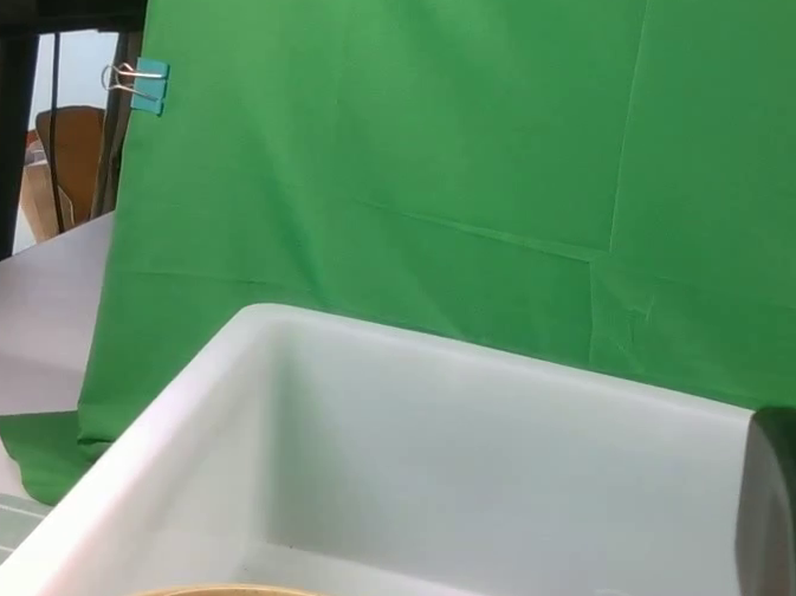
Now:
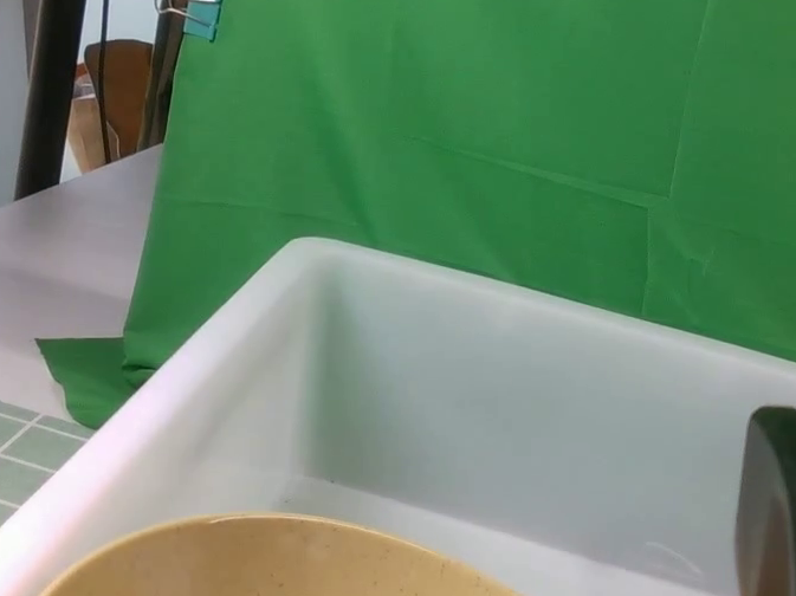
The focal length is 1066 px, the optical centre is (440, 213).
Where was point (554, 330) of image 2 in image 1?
[504, 385]
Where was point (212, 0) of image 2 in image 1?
[158, 76]
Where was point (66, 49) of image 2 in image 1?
[16, 118]
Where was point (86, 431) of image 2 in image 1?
[43, 507]
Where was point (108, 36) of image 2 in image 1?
[59, 103]
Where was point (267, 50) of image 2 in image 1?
[214, 122]
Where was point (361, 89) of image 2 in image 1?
[307, 157]
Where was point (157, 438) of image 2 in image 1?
[110, 515]
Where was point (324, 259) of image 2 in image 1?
[277, 324]
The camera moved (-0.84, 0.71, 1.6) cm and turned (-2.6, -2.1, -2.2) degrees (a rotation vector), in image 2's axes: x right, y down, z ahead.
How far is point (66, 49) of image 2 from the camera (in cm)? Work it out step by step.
Match in image 1: (16, 118)
Lens distortion: small
With the camera's turn undone = (16, 118) rotated by (2.6, 2.1, 2.2) degrees = (63, 55)
Disparity in y = 55 − 49 = 6 px, too small to triangulate
Depth by eye ≈ 111.5 cm
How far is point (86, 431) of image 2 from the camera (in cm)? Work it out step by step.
Match in image 1: (43, 507)
Lens distortion: small
With the camera's turn undone = (43, 507) rotated by (2.6, 2.1, 2.2) degrees = (81, 438)
Disparity in y = 438 − 431 = 7 px, too small to triangulate
Depth by eye ≈ 60.5 cm
